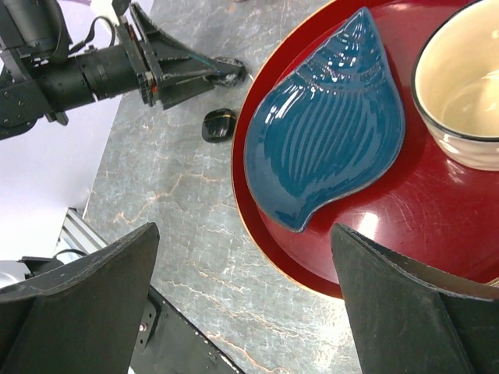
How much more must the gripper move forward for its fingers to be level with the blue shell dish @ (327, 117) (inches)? 6.3 inches
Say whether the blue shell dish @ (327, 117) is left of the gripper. no
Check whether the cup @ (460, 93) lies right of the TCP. yes
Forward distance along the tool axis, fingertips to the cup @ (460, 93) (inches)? 4.9 inches
